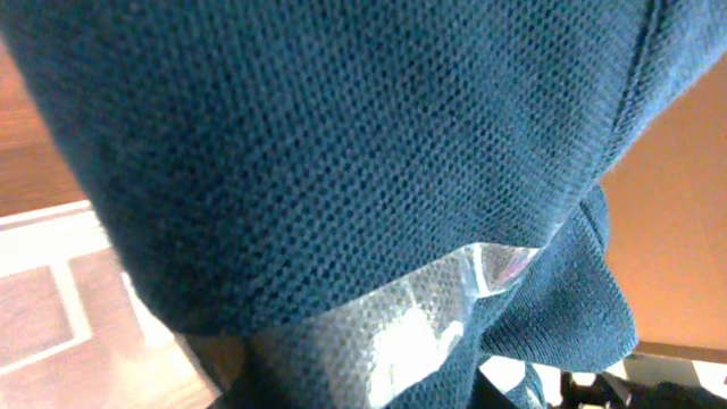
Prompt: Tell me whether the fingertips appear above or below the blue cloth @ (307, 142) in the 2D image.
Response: Below

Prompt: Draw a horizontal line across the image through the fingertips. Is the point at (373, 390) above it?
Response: No

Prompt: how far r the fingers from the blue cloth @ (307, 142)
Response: About 57 millimeters

